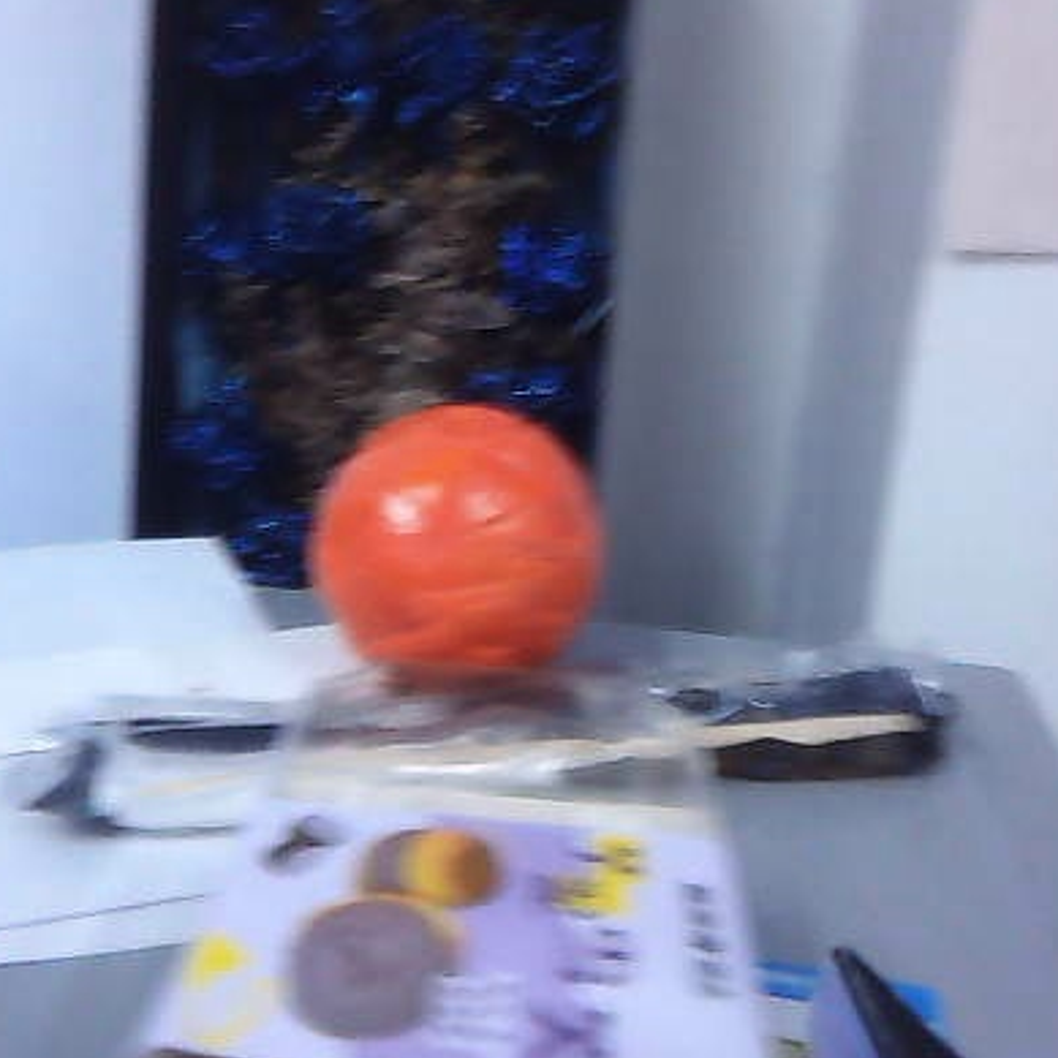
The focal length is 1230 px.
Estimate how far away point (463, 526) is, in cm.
30.2
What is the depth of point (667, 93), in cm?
63.6
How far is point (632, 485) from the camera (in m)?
0.694
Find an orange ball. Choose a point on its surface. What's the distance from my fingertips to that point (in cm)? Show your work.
Where the fingertips would meet: pixel (343, 969), depth ≈ 9.6 cm
Orange ball: pixel (458, 526), depth ≈ 30.2 cm
Forward = object depth − fingertip depth = 30.2 − 9.6 = 20.6 cm
Right of the fingertips ≈ 0.9 cm
Down from the fingertips ≈ -2.8 cm
Distance = √(forward² + right² + down²) = √(20.6² + 0.9² + (-2.8)²) = 20.8 cm
